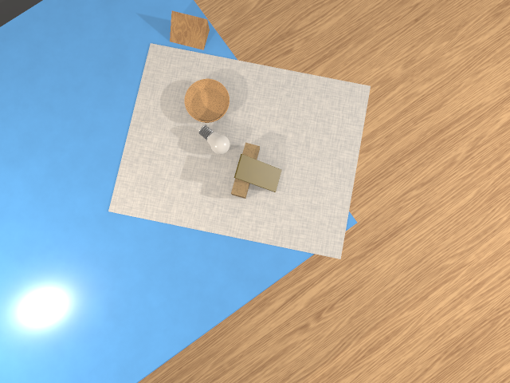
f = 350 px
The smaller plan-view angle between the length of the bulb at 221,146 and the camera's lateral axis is 41°.
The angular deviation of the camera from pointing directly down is 6°.
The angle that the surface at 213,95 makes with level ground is 0°.
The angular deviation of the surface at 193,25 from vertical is 52°.
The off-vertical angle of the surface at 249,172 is 60°.
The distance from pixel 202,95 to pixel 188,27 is 15.9 cm.
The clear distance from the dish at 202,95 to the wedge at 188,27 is 8.8 cm.
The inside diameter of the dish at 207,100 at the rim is 9.9 cm.
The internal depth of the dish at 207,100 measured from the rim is 2.3 cm.
